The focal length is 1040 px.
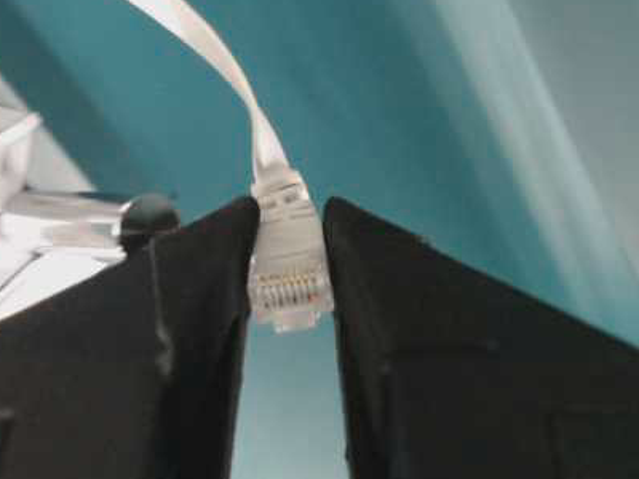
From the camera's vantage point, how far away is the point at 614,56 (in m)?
0.32

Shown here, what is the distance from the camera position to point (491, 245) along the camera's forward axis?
11.98 inches

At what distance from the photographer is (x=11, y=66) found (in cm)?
22.2

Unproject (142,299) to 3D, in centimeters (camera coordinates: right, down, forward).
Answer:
(-1.6, 0.6, 9.6)

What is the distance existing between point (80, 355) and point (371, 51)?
0.673 feet

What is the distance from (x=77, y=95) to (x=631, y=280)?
195mm

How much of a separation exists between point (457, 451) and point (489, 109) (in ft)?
0.78

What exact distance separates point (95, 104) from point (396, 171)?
0.09 meters

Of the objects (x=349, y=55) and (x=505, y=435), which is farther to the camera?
(x=349, y=55)

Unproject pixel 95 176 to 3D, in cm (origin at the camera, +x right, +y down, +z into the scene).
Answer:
(-5.1, -1.4, 23.4)

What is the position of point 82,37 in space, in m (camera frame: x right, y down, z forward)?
(-0.053, -0.045, 0.231)

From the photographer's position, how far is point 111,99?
9.29 inches

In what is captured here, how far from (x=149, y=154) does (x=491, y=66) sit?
0.367 ft

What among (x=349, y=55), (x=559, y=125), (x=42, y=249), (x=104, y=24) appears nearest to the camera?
(x=42, y=249)

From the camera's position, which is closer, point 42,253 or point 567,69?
point 42,253

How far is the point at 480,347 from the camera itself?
0.288 feet

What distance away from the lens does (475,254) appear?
0.30 meters

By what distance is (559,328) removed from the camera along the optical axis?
9.1 cm

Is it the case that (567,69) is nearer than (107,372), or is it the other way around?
(107,372)

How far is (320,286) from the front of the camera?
15.3cm

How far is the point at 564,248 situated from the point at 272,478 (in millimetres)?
119

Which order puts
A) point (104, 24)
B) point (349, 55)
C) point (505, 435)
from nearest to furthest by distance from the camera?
point (505, 435) → point (104, 24) → point (349, 55)

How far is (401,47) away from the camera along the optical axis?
0.928 ft
